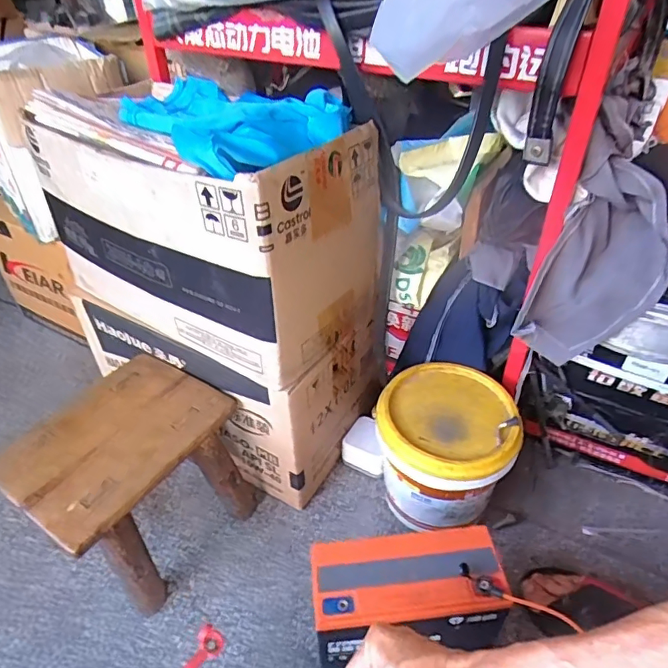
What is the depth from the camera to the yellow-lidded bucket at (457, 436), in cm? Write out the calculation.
Edges: (448, 363), (448, 528)
Actual size across the view ≈ 21.4 cm
Apparent size = 528 - 363 = 165 px
Focal length ≈ 510 px
Depth = focal length · actual size / apparent size = 510 · 21.4 / 165 = 66.1 cm
